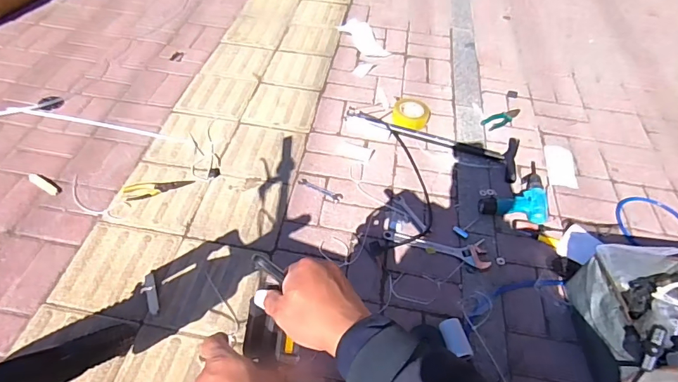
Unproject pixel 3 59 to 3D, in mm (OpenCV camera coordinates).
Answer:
(-1224, -477, 1510)

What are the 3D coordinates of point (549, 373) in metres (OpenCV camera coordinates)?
(0.468, 0.407, 0.976)

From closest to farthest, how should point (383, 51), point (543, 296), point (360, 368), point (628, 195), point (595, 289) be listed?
point (360, 368)
point (595, 289)
point (543, 296)
point (628, 195)
point (383, 51)

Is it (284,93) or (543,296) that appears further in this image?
(284,93)

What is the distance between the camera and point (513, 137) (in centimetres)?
149.6

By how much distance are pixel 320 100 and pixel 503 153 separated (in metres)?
0.651

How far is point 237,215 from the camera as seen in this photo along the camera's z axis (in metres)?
1.184

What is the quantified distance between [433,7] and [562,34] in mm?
595

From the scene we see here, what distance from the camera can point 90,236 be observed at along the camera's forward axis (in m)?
1.095

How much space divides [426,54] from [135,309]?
1460 mm

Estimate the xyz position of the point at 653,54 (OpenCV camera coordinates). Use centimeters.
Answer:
(138.1, -59.8, 193.7)

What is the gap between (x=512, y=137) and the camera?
149.6 cm

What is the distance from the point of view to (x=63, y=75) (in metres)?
1.495

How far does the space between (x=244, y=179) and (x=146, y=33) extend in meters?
0.893

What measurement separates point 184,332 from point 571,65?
1778 mm

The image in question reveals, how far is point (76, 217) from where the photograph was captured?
1127 millimetres

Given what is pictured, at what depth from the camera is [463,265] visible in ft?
3.770

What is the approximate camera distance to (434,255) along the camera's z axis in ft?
3.816

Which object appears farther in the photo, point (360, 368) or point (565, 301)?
point (565, 301)

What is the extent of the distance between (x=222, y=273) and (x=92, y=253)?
13.31 inches

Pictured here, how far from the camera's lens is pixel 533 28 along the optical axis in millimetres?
1993

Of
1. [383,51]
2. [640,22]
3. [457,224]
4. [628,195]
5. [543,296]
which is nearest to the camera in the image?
[543,296]

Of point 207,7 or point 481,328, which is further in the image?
point 207,7
